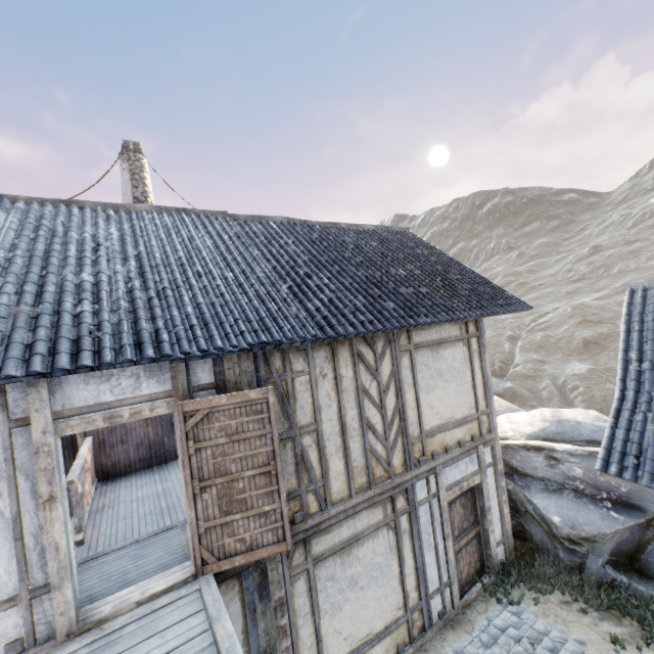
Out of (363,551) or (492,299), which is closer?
(363,551)

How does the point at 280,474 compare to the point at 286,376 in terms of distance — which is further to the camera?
the point at 286,376

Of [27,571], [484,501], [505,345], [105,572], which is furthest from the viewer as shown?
[505,345]

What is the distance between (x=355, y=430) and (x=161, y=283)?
12.6 ft

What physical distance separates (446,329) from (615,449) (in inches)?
131

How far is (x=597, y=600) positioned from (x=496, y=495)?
224cm

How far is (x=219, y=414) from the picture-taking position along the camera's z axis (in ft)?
13.9

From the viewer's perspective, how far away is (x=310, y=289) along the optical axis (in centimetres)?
579

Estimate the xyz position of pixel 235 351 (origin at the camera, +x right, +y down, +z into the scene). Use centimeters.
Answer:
(-113, 30, 404)

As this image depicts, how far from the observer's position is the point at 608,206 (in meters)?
77.2

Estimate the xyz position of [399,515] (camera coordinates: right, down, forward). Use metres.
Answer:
(1.31, 3.43, 5.94)

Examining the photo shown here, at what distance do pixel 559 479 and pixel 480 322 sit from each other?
419 cm

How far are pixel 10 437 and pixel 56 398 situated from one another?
0.51 metres

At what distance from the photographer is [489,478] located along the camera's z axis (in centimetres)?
743

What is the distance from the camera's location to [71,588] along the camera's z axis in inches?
138

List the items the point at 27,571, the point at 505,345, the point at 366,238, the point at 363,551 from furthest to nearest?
the point at 505,345
the point at 366,238
the point at 363,551
the point at 27,571

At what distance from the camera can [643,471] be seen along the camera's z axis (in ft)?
16.0

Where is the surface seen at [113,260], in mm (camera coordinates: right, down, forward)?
(-3204, -1007, 4918)

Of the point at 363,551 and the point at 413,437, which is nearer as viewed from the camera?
the point at 363,551

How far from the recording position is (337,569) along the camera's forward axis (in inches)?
207

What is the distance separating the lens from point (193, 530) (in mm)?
4094

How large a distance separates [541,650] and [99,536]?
779 cm

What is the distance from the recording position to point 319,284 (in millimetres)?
5949
